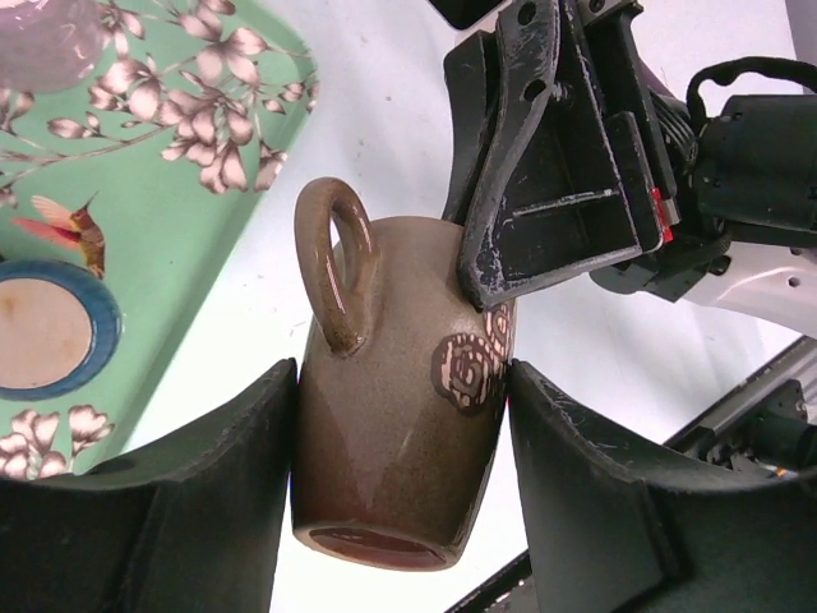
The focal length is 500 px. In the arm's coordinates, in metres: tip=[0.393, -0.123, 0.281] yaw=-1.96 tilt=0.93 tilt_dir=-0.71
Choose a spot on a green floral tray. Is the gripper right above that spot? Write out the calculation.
Green floral tray: at (174, 137)
Where the gripper would land: (406, 369)
Error right in the image ≈ -0.075 m
Error up in the image ≈ 0.140 m
Image right, in the arm's axes = (cos(yaw), sin(yaw)) = (cos(-1.96), sin(-1.96)) = (-0.379, -0.925)
Image up, in the arm's axes = (-sin(yaw), cos(yaw)) = (0.925, -0.379)
Move = error right × image right + error up × image up = -0.075 × (-0.379, -0.925) + 0.140 × (0.925, -0.379) = (0.158, 0.016) m
Target = tip + move = (0.393, -0.123) + (0.158, 0.016) = (0.551, -0.107) m
Length of the move = √(0.158² + 0.016²) = 0.159 m
Lined up (within 0.02 m)? 0.159 ≥ 0.02, so no
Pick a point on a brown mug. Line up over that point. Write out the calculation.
Brown mug: at (404, 369)
Where the gripper would land: (406, 369)
Error right in the image ≈ -0.011 m
Error up in the image ≈ 0.004 m
Image right, in the arm's axes = (cos(yaw), sin(yaw)) = (cos(-1.96), sin(-1.96)) = (-0.379, -0.925)
Image up, in the arm's axes = (-sin(yaw), cos(yaw)) = (0.925, -0.379)
Move = error right × image right + error up × image up = -0.011 × (-0.379, -0.925) + 0.004 × (0.925, -0.379) = (0.008, 0.009) m
Target = tip + move = (0.393, -0.123) + (0.008, 0.009) = (0.401, -0.114) m
Length of the move = √(0.008² + 0.009²) = 0.012 m
Already lined up (within 0.02 m)? 0.012 < 0.02, so yes
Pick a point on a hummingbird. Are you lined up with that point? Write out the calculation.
Hummingbird: at (74, 230)
Where the gripper would land: (406, 369)
Error right in the image ≈ -0.137 m
Error up in the image ≈ 0.071 m
Image right, in the arm's axes = (cos(yaw), sin(yaw)) = (cos(-1.96), sin(-1.96)) = (-0.379, -0.925)
Image up, in the arm's axes = (-sin(yaw), cos(yaw)) = (0.925, -0.379)
Move = error right × image right + error up × image up = -0.137 × (-0.379, -0.925) + 0.071 × (0.925, -0.379) = (0.118, 0.100) m
Target = tip + move = (0.393, -0.123) + (0.118, 0.100) = (0.511, -0.023) m
Length of the move = √(0.118² + 0.100²) = 0.155 m
Lined up (within 0.02 m)? 0.155 ≥ 0.02, so no
